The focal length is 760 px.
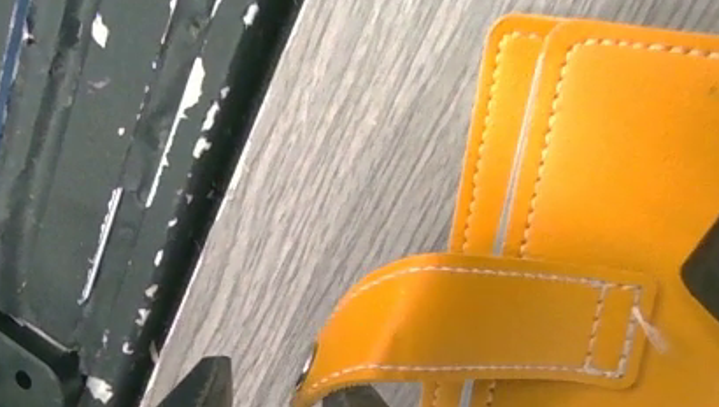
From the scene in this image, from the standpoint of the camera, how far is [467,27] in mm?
157

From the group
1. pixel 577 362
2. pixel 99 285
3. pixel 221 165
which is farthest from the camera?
pixel 99 285

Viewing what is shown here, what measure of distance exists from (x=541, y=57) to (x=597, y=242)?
0.034 m

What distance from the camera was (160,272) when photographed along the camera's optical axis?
0.198 meters

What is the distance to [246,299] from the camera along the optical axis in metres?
0.190

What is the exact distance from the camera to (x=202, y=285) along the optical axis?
0.637ft

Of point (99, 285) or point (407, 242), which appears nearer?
point (407, 242)

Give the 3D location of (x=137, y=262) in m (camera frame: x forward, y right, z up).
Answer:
(0.199, -0.060, -0.016)

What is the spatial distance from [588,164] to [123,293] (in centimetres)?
12.8

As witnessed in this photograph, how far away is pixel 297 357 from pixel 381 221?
43 mm

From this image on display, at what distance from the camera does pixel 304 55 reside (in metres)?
0.170

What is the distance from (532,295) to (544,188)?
0.020 metres

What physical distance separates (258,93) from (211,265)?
0.046 metres

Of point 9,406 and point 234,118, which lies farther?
point 9,406

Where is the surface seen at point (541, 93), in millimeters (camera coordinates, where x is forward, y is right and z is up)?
(136, 31, 18)

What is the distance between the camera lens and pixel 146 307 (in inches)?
7.95

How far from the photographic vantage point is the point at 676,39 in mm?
132

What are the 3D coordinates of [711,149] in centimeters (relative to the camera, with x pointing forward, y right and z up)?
(13.2, 5.7, 0.8)

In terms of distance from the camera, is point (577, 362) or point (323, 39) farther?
point (323, 39)

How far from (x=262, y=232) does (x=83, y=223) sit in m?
0.055

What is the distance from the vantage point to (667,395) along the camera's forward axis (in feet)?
0.456

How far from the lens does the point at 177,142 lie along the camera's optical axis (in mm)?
186

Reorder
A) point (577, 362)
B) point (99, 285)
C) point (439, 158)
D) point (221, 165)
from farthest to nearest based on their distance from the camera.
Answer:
point (99, 285) > point (221, 165) > point (439, 158) > point (577, 362)
